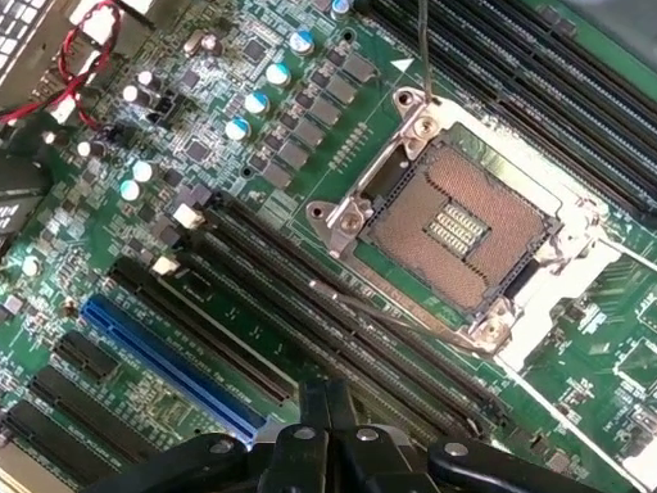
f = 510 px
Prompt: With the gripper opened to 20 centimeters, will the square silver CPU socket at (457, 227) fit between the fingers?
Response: yes

